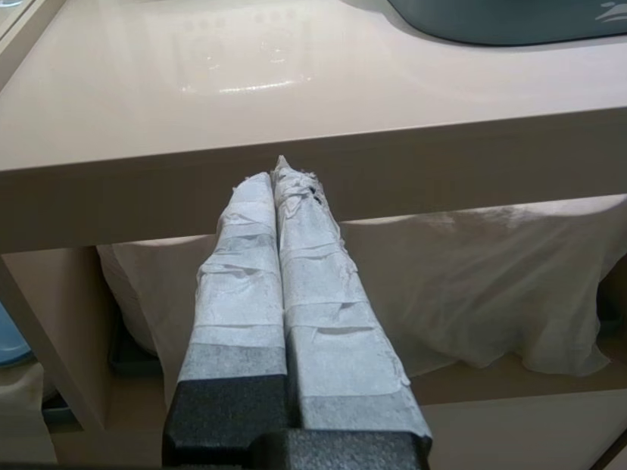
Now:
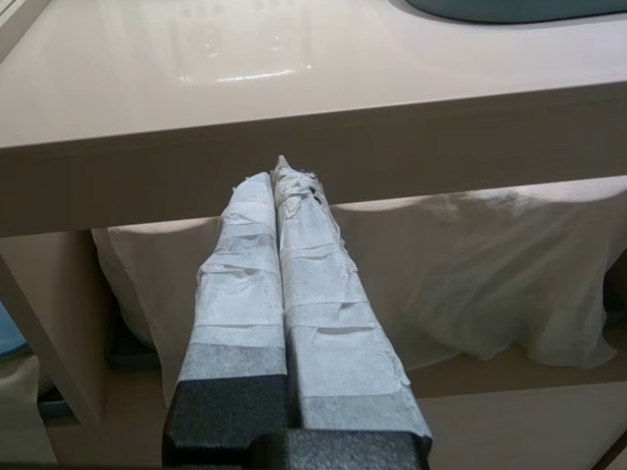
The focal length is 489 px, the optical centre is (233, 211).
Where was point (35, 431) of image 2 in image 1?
[39, 437]
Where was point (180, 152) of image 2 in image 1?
[184, 174]
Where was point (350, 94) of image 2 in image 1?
[350, 118]
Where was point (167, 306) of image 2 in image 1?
[170, 316]
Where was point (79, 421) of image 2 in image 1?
[82, 427]
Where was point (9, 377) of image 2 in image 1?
[14, 384]
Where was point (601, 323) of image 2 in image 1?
[595, 332]
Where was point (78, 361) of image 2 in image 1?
[82, 369]
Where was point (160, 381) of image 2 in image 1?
[162, 388]
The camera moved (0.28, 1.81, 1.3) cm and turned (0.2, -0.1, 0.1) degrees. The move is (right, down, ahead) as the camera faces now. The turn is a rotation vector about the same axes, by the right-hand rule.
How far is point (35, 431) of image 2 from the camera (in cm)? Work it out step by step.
Match in image 1: (39, 437)
Lens distortion: small
With the camera's turn undone = (39, 437) rotated by (-0.2, 0.1, -0.1) degrees = (40, 439)
Shift in y = 439 - 431 = 8 px, too small to triangulate
Depth ≈ 73.1 cm
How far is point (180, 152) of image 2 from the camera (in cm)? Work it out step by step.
Match in image 1: (184, 174)
Lens distortion: small
With the camera's turn undone = (184, 174) rotated by (-0.2, 0.1, -0.1) degrees = (185, 176)
Shift in y = 176 - 152 = 24 px
Pixels from centre = 176 - 211 = -35 px
Depth = (focal length * move down - pixels from centre * move ahead) / shift = (489 * 1.81 - (-35) * 1.3) / 24 = (885.09 - (-45.5)) / 24 = 930.59 / 24 = 38.8 cm
